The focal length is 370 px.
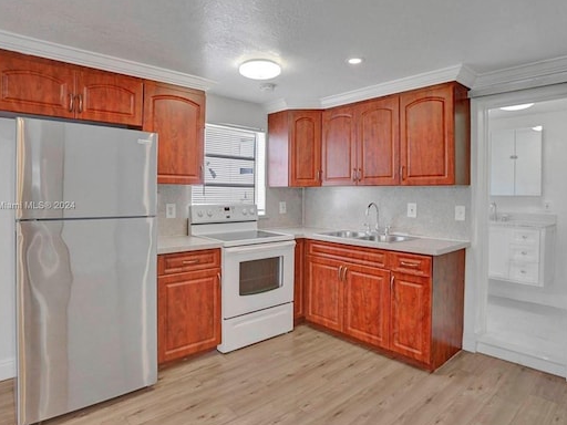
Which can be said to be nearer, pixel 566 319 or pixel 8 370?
pixel 8 370

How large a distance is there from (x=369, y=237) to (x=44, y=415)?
2.84m

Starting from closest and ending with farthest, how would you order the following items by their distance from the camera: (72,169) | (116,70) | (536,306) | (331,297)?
1. (72,169)
2. (116,70)
3. (331,297)
4. (536,306)

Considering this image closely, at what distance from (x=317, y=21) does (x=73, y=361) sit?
2.38 meters

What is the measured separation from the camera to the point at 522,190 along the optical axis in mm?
4309

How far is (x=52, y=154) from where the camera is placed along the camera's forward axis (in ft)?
6.65

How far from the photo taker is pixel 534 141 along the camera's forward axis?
165 inches

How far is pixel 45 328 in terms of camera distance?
6.76 ft

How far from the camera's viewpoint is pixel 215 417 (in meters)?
2.20

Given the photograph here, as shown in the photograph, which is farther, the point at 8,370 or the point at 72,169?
the point at 8,370

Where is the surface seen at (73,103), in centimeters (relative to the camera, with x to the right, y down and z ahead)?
(-142, -74, 248)

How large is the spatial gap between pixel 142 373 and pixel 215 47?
7.15ft

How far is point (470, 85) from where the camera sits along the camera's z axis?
292 cm

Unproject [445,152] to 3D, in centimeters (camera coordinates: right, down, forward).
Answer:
(127, -47, 285)

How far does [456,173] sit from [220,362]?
238 centimetres

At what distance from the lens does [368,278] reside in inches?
121

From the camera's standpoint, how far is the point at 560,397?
7.81 feet

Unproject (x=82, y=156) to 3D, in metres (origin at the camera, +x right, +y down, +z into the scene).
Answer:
(-1.16, -0.32, 2.12)

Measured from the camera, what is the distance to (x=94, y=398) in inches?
88.3

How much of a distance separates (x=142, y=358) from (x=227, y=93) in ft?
7.85

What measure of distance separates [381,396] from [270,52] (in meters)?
2.39

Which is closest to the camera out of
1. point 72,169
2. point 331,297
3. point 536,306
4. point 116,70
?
point 72,169

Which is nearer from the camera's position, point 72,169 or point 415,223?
point 72,169
